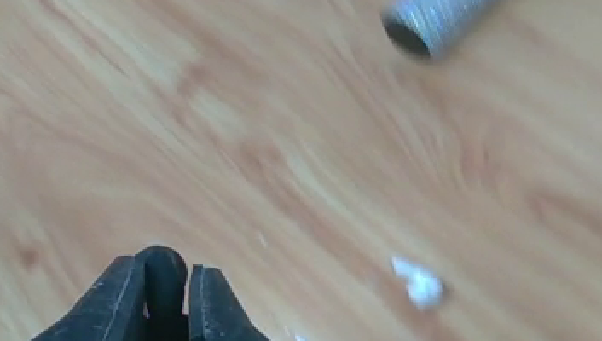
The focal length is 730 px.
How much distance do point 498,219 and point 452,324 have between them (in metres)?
0.065

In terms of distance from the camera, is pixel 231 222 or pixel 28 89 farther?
pixel 28 89

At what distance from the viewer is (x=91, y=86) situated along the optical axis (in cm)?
53.7

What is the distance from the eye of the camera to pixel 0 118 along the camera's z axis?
54.2 centimetres

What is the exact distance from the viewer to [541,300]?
39.1 centimetres

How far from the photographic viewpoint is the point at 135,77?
53.0cm

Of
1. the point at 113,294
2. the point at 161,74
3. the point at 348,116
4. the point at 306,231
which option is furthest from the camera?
the point at 161,74

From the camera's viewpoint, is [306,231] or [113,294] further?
[306,231]

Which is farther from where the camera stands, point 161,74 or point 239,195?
point 161,74

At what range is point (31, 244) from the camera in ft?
1.568

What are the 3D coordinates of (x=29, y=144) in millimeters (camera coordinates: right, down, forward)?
(-202, -20, 523)

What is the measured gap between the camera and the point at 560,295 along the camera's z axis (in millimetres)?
391

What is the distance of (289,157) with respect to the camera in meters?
0.466

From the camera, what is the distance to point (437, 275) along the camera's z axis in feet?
1.341

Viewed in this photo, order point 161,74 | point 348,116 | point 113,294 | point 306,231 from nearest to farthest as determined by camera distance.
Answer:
point 113,294 < point 306,231 < point 348,116 < point 161,74

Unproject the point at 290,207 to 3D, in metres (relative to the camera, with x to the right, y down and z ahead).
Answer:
(-0.008, 0.022, 0.449)

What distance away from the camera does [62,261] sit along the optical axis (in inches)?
18.37

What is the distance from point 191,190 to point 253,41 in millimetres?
120

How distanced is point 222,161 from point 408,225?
0.128 meters

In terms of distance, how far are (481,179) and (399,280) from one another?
0.246 ft

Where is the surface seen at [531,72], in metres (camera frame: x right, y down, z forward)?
(0.134, -0.058, 0.458)

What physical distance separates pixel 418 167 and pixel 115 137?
21.0cm
